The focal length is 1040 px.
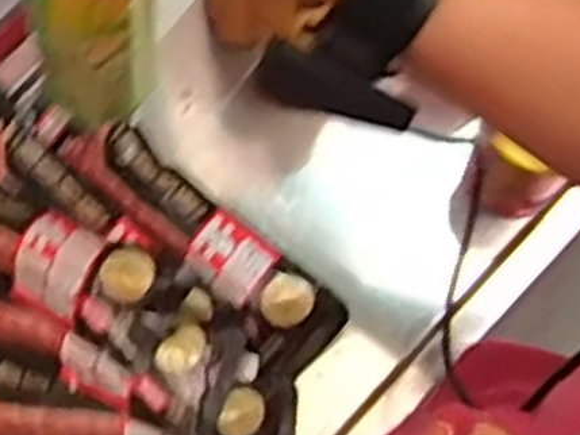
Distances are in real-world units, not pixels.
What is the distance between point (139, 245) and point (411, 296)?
52.3 centimetres

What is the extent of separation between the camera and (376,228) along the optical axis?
1150mm

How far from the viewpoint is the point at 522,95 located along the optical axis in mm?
441

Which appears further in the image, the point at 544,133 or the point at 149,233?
the point at 149,233

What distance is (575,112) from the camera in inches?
17.24

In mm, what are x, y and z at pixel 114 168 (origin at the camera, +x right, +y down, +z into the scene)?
(-123, -35, 731)

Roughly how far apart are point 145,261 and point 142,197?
0.057 m

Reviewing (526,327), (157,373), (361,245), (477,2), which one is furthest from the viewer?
(526,327)

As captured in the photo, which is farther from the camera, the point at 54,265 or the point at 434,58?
the point at 54,265

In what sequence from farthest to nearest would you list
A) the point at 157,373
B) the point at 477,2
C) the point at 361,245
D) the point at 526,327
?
the point at 526,327
the point at 361,245
the point at 157,373
the point at 477,2

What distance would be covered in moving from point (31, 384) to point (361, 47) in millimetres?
365

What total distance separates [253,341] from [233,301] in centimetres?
3.1

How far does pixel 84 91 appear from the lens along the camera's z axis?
598 millimetres

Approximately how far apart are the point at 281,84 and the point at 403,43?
57 mm

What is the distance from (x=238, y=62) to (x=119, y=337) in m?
0.243

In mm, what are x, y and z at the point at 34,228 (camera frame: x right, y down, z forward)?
(-171, 8, 696)

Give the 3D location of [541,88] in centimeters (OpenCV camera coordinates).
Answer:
(10.4, -5.3, 43.7)

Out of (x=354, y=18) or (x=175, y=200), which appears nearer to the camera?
(x=354, y=18)

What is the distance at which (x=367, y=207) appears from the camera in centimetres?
114.5

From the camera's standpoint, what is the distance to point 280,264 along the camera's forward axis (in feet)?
2.340

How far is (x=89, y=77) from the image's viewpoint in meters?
0.593

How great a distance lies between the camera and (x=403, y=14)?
0.437m

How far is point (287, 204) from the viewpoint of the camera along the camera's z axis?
3.776ft
